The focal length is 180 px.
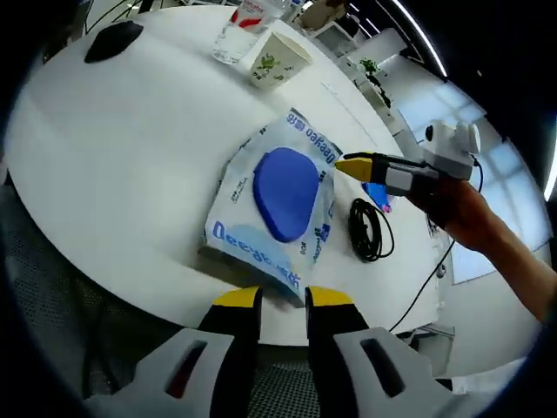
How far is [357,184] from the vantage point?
12.83 inches

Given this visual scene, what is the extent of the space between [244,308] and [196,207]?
0.081 m

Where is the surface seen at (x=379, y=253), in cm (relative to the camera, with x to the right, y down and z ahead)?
(16.9, 8.2, 28.7)

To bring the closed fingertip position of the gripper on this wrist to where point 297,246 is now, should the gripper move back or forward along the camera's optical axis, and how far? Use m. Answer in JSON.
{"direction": "forward", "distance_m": 0.046}

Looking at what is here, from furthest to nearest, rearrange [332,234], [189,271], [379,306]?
1. [379,306]
2. [332,234]
3. [189,271]

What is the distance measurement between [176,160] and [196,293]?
10.1 cm

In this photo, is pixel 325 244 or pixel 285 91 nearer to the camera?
pixel 325 244

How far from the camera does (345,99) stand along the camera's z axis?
1.718 ft

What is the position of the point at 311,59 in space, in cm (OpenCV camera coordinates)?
(3.9, -21.0, 19.8)

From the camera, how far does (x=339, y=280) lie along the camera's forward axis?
20.7 cm

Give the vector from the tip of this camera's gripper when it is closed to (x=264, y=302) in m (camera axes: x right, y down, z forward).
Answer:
(-0.014, 0.028, 0.013)

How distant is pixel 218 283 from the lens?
0.119 m

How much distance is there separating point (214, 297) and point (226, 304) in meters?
0.037

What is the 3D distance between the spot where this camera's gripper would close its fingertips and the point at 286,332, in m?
0.064

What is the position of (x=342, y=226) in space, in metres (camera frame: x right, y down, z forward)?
(0.081, 0.027, 0.244)

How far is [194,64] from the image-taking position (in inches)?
6.42

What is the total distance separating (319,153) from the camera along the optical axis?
9.43 inches

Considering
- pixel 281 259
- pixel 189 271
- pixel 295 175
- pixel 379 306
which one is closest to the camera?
pixel 189 271

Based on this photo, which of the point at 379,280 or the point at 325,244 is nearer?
the point at 325,244

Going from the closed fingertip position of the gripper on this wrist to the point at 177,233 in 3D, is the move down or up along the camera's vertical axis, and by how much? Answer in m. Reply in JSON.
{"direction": "up", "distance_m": 0.032}

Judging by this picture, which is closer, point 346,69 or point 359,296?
point 359,296

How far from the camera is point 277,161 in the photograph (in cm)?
18.2

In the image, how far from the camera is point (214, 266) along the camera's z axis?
0.122 metres

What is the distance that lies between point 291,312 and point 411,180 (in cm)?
19.7

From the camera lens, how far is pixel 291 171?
192 mm

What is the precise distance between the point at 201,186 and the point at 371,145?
1.749ft

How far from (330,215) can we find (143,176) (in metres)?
0.199
